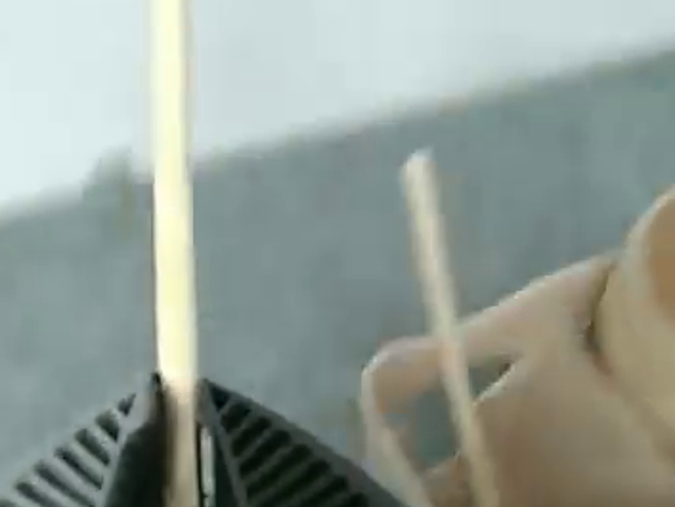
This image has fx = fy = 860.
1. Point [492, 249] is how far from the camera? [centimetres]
42.9 cm.
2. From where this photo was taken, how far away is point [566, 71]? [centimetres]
49.2 cm.
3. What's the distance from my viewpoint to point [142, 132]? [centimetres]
51.6 cm.
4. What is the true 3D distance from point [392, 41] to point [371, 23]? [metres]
0.021 m.
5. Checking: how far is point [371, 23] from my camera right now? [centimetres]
50.5 cm.
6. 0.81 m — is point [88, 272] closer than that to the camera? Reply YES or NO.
YES.
